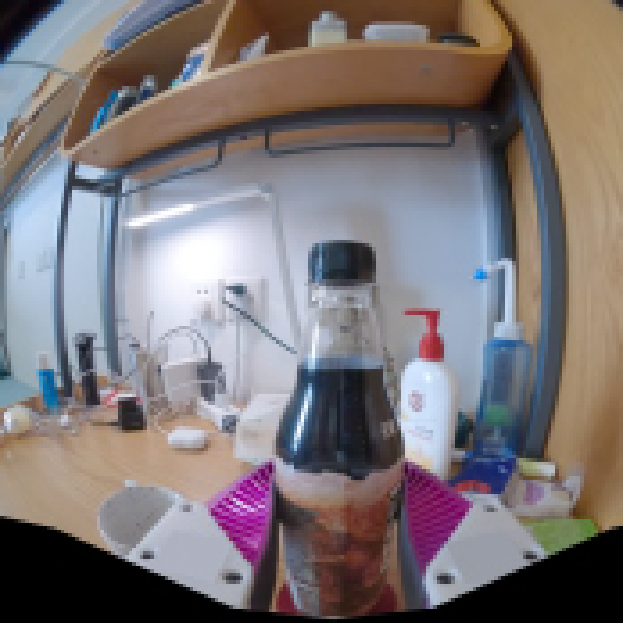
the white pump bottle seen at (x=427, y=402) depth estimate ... 29.4 centimetres
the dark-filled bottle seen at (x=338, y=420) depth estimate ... 9.7 centimetres
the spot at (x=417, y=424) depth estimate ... 30.5 centimetres
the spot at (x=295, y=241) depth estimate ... 58.5 centimetres
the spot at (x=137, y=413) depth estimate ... 45.4 centimetres
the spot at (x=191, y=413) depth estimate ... 53.5 centimetres
